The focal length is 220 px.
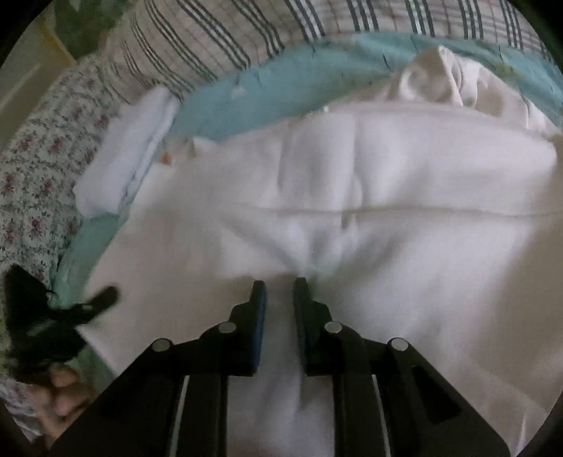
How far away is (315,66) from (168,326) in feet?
1.054

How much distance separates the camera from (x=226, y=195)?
15.9cm

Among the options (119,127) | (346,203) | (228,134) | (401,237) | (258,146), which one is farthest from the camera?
(119,127)

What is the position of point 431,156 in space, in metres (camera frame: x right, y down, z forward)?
(0.084, -0.043, 0.093)

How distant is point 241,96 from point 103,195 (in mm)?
364

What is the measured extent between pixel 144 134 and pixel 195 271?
1.371 feet

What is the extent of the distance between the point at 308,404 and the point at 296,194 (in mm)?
117

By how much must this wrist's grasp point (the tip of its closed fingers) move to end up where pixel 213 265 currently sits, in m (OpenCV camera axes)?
(-0.046, -0.015, 0.014)

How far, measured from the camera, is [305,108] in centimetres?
20.3

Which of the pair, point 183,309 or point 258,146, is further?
point 258,146

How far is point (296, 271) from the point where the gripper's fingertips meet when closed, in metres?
0.021

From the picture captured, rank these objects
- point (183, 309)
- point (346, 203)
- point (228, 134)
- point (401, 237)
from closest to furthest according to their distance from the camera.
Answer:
1. point (401, 237)
2. point (346, 203)
3. point (183, 309)
4. point (228, 134)

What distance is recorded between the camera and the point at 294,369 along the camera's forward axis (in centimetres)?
9.2

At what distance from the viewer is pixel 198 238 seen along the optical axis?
6.24 inches

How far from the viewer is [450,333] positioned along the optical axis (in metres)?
0.069

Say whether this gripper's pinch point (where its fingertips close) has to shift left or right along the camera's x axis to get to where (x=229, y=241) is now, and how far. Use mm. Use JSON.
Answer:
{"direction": "left", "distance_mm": 35}

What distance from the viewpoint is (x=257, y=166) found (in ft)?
0.508

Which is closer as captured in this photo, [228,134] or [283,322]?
[283,322]

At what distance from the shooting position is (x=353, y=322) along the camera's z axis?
92 mm

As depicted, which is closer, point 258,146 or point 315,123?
point 315,123

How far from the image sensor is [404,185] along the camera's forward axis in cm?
10.0

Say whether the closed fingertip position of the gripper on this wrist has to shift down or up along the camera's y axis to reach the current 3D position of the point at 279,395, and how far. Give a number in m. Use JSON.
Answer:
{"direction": "down", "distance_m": 0.044}

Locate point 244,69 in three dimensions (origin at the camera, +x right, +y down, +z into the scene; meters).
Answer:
(-0.065, -0.301, 0.311)

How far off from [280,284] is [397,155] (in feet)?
0.318

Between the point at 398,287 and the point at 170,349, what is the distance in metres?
0.098

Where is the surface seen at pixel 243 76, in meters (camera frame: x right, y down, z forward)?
(-0.063, -0.274, 0.304)

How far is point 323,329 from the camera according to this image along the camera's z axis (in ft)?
0.248
